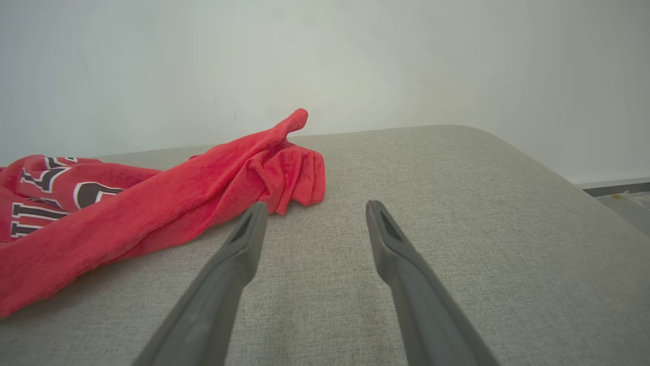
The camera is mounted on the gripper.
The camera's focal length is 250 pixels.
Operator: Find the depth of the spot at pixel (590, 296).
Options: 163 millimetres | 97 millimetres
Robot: 163 millimetres
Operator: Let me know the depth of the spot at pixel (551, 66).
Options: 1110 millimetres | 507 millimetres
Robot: 507 millimetres
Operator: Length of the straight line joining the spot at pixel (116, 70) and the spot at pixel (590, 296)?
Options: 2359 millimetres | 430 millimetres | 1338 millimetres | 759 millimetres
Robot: 759 millimetres
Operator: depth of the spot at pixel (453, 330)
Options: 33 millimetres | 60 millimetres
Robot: 60 millimetres
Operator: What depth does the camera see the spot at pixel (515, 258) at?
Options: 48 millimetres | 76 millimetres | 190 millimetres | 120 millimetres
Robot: 190 millimetres
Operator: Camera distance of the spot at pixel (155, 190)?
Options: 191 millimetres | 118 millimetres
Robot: 191 millimetres
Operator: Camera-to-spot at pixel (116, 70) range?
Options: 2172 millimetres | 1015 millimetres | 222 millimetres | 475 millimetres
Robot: 475 millimetres
